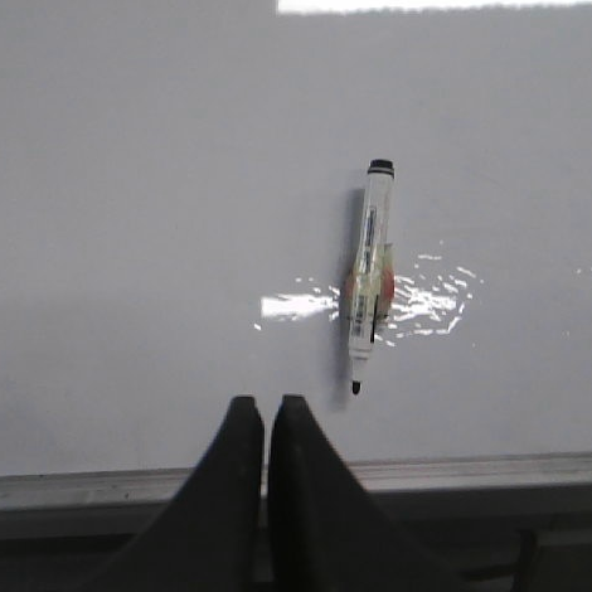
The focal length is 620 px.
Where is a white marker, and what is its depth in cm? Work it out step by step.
Location: (367, 270)
Endpoints: (355, 393), (380, 160)
Apparent span = sqrt((380 - 355)^2 + (393 - 160)^2) = 234 px
True span ≈ 13.5 cm
Depth = focal length * true span / apparent span = 620 * 13.5 / 234 = 35.8 cm
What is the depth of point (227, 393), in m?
0.360
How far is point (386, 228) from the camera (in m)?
0.361
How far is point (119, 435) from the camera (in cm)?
35.5
